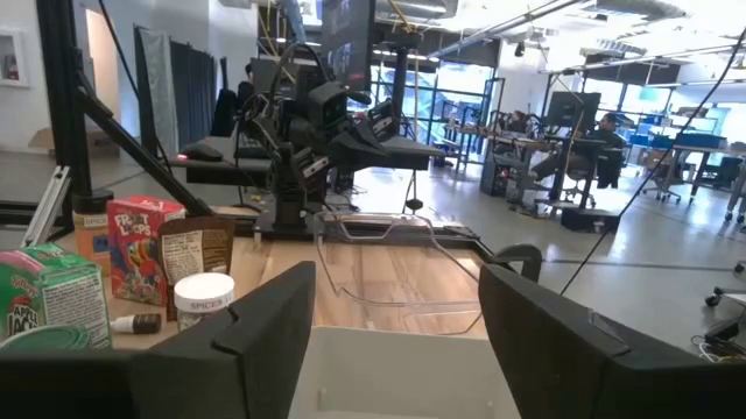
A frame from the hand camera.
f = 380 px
(1) If I add a logo on one half, which half makes it overlap the white-lidded jar seen at column 203, row 291, right or left?
Solution: left
(2) Going to the white-lidded jar seen at column 203, row 291 and then back again, does the gripper move rightward first, in the camera's view?
Solution: no
